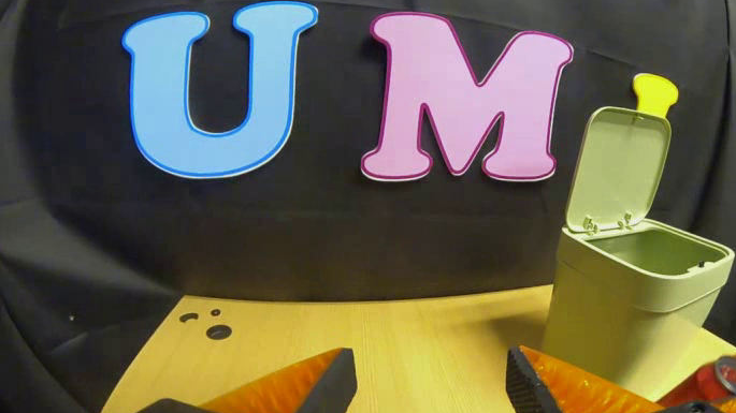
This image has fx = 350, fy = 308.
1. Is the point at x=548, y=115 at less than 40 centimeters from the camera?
no
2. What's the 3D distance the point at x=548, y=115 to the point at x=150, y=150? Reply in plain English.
In the real scene, the point at x=548, y=115 and the point at x=150, y=150 are separated by 68.0 centimeters, point to point.
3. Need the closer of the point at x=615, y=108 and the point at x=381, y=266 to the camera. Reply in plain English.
In this photo, of the point at x=615, y=108 and the point at x=381, y=266, the one closer to the camera is the point at x=615, y=108.
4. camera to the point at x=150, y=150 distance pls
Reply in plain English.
The camera is separated from the point at x=150, y=150 by 49.0 centimeters.
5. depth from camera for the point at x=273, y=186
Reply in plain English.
The range from the camera to the point at x=273, y=186 is 54.5 centimeters.
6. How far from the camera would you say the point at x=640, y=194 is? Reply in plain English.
The range from the camera to the point at x=640, y=194 is 39.8 centimeters.
